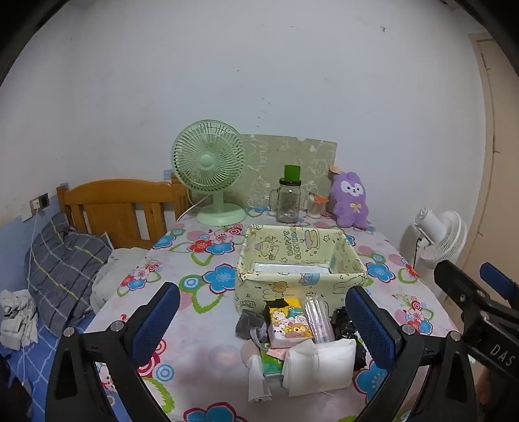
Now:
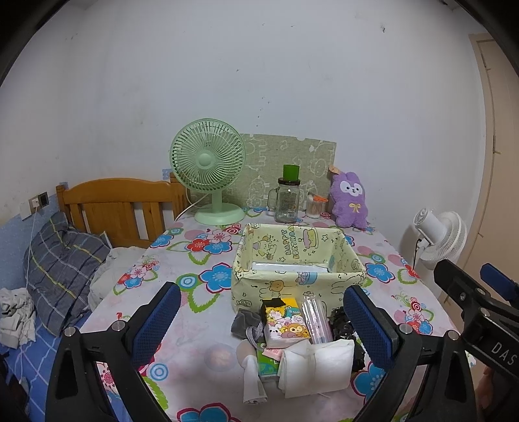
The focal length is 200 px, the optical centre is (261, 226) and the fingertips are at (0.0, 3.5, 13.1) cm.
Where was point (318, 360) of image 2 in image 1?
[321, 359]
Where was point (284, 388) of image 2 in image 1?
[288, 387]
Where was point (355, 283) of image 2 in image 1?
[356, 284]
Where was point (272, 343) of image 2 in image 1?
[276, 343]
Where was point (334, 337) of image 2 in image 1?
[336, 336]
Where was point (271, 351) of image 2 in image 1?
[275, 351]
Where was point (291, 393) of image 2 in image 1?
[295, 391]
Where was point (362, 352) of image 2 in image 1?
[364, 351]
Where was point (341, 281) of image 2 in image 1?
[343, 282]
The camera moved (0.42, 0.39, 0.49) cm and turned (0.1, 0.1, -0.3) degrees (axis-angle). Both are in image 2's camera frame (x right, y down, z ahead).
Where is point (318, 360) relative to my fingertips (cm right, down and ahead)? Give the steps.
In image 1: (321, 359)
Lens distortion: too large to triangulate
Estimated depth ≈ 17.4 cm
Right of the camera ≈ 6.1 cm
Down from the camera ≈ 14.3 cm
From the fingertips = (right, down, depth) - fingertips = (6.1, 14.3, 17.4) - (0.0, 3.5, 13.1) = (6.1, 10.8, 4.3) cm
Between the fingers? no
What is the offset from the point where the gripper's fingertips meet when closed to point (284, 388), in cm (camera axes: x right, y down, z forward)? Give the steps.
In image 1: (288, 387)
Lens distortion: too large to triangulate
Estimated depth ≈ 17.4 cm
Right of the camera ≈ 2.7 cm
Down from the camera ≈ 18.6 cm
From the fingertips = (right, down, depth) - fingertips = (2.7, 18.6, 17.4) - (0.0, 3.5, 13.1) = (2.7, 15.1, 4.3) cm
Between the fingers? no
